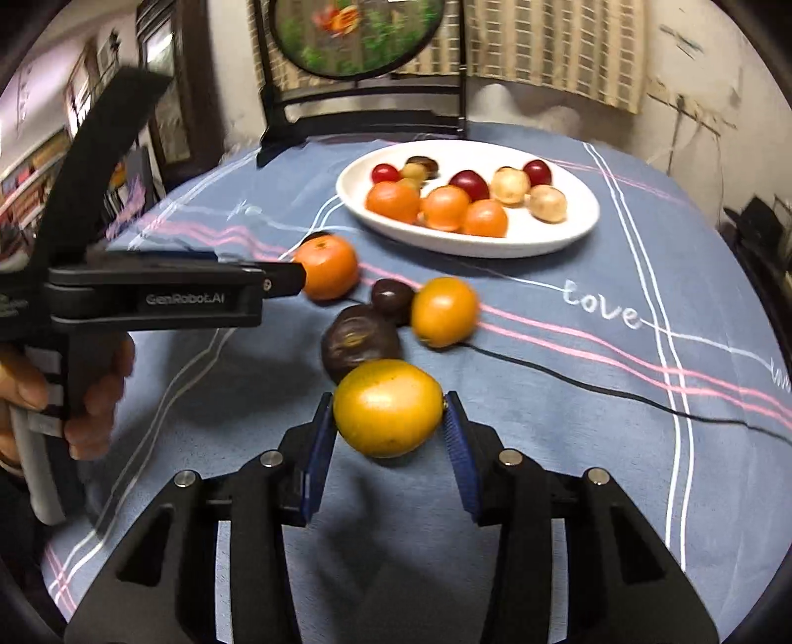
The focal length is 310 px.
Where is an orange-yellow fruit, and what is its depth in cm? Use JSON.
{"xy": [444, 311], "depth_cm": 15.6}
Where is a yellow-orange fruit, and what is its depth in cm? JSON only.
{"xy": [387, 406], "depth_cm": 10.1}
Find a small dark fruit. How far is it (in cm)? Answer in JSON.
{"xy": [390, 295], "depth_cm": 17.4}
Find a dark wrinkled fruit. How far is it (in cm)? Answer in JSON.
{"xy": [358, 347], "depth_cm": 15.4}
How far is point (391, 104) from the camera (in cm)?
93.0
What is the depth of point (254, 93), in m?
1.029
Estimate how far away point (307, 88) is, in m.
0.962
